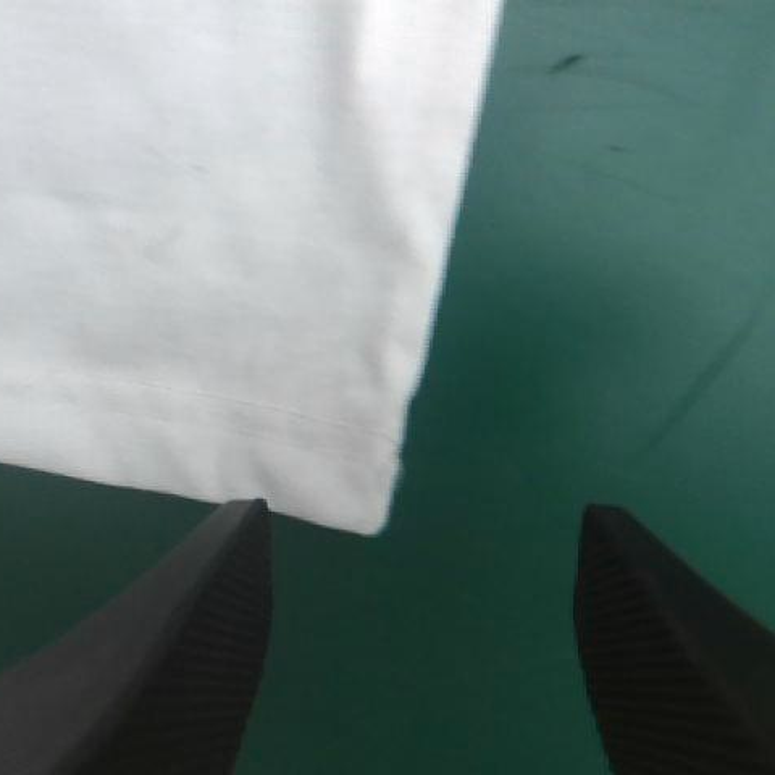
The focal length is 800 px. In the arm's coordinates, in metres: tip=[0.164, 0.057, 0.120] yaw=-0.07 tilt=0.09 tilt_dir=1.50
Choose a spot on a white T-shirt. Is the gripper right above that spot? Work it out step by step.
White T-shirt: pixel (178, 209)
Where the gripper would land: (421, 449)
Gap right in the picture ≈ -0.046 m
Gap up in the picture ≈ 0.048 m
Picture right, in the arm's axes = (cos(yaw), sin(yaw)) = (cos(-0.07), sin(-0.07)) = (0.998, -0.070)
Picture up, in the arm's axes = (-sin(yaw), cos(yaw)) = (0.070, 0.998)
Move = gap right × picture right + gap up × picture up = -0.046 × (0.998, -0.070) + 0.048 × (0.070, 0.998) = (-0.043, 0.051) m
Target = tip + move = (0.164, 0.057) + (-0.043, 0.051) = (0.121, 0.108) m
Length of the move = √((-0.043)² + 0.051²) = 0.067 m
Lined up (within 0.02 m)? 0.067 ≥ 0.02, so no
